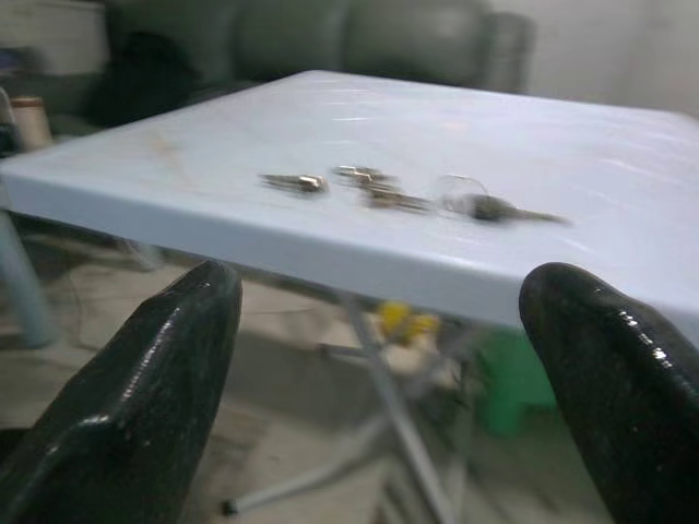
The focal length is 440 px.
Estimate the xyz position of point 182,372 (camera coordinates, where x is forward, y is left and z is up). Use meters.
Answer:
(0.069, 0.026, -0.018)

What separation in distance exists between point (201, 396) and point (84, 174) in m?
0.391

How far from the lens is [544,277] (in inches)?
3.69

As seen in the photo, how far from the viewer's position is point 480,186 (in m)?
0.407

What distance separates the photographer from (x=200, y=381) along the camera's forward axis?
0.076m

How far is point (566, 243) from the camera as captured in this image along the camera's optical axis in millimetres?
312

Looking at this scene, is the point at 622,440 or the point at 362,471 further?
the point at 362,471

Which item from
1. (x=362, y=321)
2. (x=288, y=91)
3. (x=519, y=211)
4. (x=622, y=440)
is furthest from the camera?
(x=288, y=91)

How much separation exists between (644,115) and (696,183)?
0.445 meters

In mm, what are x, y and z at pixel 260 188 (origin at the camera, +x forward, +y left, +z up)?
(382, 75, 60)

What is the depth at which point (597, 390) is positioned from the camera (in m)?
0.073

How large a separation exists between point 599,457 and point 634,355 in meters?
0.020

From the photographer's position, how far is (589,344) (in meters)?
0.075

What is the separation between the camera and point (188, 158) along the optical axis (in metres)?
0.435

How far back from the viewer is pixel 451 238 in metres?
0.311

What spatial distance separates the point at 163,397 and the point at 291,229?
27.0cm

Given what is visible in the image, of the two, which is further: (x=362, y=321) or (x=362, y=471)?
(x=362, y=471)
